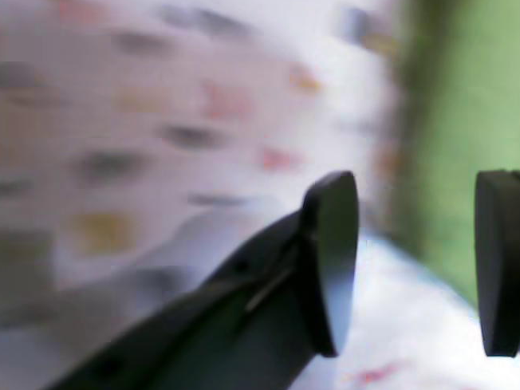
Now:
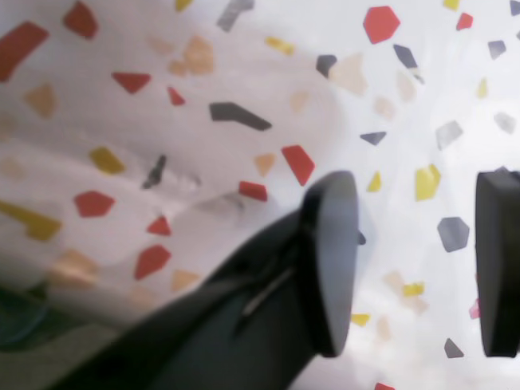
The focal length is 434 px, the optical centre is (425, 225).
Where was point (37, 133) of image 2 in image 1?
out of view
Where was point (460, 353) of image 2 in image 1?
out of view
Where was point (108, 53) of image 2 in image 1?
out of view
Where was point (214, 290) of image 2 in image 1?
on the gripper
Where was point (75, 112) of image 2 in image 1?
out of view
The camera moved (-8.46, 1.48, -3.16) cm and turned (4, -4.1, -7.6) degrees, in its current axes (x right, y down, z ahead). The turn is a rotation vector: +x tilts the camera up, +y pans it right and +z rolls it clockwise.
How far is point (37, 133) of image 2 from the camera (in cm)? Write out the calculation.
Same point in image 1: out of view, so can't triangulate
Depth ≈ 12.9 cm
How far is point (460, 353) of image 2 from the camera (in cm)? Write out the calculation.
Same point in image 1: out of view, so can't triangulate
Depth ≈ 18.1 cm
